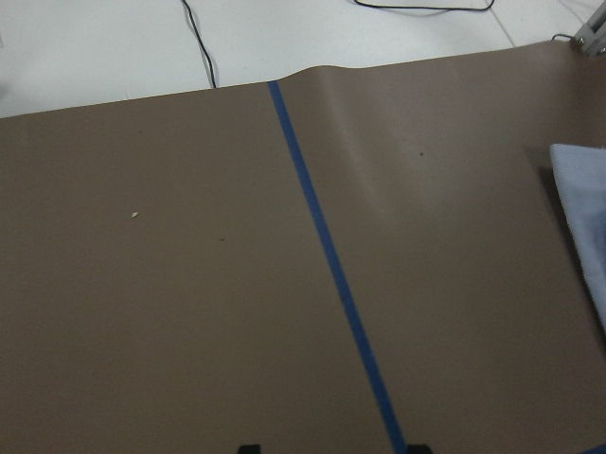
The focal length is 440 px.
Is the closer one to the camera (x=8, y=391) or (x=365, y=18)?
(x=8, y=391)

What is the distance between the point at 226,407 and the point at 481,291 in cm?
22.7

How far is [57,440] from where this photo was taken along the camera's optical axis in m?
0.300

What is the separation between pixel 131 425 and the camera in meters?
0.308

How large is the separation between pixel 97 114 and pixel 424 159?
31.4cm

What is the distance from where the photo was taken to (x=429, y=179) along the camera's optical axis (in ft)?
1.370

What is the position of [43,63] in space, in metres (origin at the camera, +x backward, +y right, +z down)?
(-0.548, -0.326, -0.208)

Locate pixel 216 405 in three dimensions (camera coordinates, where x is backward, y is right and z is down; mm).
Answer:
(-318, -63, 127)

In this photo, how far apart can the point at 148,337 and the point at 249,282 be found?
0.087m

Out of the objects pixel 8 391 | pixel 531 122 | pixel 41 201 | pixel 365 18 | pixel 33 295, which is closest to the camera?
pixel 8 391

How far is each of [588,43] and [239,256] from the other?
47.4 cm

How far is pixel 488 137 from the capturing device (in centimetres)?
44.5

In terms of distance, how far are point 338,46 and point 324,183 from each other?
1.017ft

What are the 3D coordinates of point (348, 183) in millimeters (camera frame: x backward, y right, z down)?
(-407, 42, -42)

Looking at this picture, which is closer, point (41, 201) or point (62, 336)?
point (62, 336)

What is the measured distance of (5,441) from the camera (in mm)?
297

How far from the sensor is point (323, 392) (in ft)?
1.076

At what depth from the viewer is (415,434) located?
0.321 m

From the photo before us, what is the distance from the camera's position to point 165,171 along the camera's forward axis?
39.6 cm

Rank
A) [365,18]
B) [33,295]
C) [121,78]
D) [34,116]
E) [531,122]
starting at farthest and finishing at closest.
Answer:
[365,18] → [121,78] → [531,122] → [34,116] → [33,295]

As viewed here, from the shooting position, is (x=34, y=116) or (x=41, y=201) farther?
(x=34, y=116)

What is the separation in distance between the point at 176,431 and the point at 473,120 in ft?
1.293

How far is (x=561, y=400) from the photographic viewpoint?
34.0 centimetres
